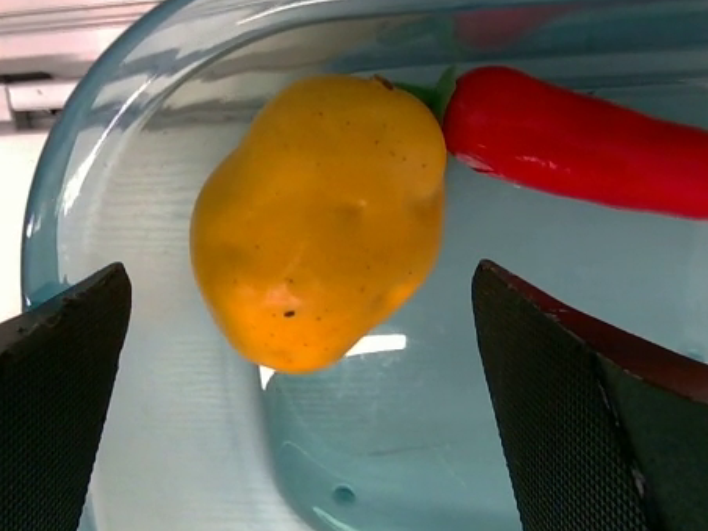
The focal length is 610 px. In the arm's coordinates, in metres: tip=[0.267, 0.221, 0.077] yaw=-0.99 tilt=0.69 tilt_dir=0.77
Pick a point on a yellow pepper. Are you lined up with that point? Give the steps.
Yellow pepper: at (317, 229)
Where the gripper would land if it went straight down: (290, 264)
Gap right in the image ≈ 0.007 m
Gap up in the image ≈ 0.010 m
Image right, in the arm's axes = (cos(yaw), sin(yaw)) = (cos(-0.99), sin(-0.99)) = (0.549, -0.836)
Image up, in the arm's axes = (-sin(yaw), cos(yaw)) = (0.836, 0.549)
Move = gap right × image right + gap up × image up = 0.007 × (0.549, -0.836) + 0.010 × (0.836, 0.549) = (0.012, 0.000) m
New position = tip + move = (0.267, 0.221) + (0.012, 0.000) = (0.279, 0.221) m
Length of the move = √(0.012² + 0.000²) = 0.012 m
Lined up (within 0.02 m)? 0.012 < 0.02, so yes
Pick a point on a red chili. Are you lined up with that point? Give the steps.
Red chili: at (522, 129)
Where the gripper would land if it went straight down: (290, 264)
Gap right in the image ≈ 0.059 m
Gap up in the image ≈ 0.031 m
Image right, in the arm's axes = (cos(yaw), sin(yaw)) = (cos(-0.99), sin(-0.99)) = (0.549, -0.836)
Image up, in the arm's axes = (-sin(yaw), cos(yaw)) = (0.836, 0.549)
Move = gap right × image right + gap up × image up = 0.059 × (0.549, -0.836) + 0.031 × (0.836, 0.549) = (0.058, -0.032) m
New position = tip + move = (0.267, 0.221) + (0.058, -0.032) = (0.325, 0.189) m
Length of the move = √(0.058² + (-0.032)²) = 0.066 m
Lined up (within 0.02 m)? 0.066 ≥ 0.02, so no
